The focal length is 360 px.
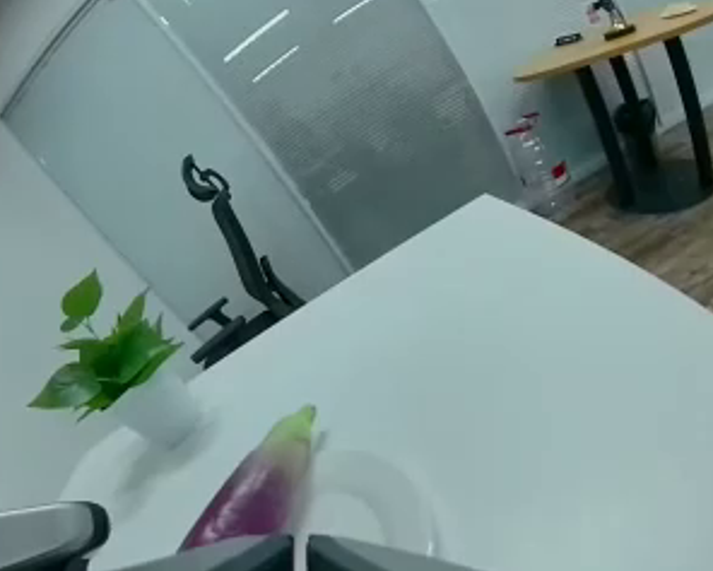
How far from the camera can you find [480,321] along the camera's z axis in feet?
0.92

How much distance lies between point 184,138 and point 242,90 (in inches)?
15.79

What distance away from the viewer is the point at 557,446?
160 millimetres

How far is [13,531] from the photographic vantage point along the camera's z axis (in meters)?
0.10

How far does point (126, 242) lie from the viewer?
2.02 meters

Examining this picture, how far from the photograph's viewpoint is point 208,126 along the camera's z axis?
184.7 centimetres

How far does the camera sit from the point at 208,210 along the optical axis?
2.00 m

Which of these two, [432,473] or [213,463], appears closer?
[432,473]

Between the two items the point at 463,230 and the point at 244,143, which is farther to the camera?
the point at 244,143

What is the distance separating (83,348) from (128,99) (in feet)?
6.59

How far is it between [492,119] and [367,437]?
2.08m

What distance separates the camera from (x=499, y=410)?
199 millimetres

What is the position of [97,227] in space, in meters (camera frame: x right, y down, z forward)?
(-1.576, -0.426, 1.969)

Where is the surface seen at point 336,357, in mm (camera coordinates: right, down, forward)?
(-20, 71, 358)

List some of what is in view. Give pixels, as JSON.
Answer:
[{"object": "eggplant", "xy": [254, 490]}]

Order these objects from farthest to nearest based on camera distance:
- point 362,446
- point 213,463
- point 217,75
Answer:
point 217,75 → point 213,463 → point 362,446

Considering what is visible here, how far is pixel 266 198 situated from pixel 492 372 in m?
1.95

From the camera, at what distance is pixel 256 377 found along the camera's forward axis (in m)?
0.42
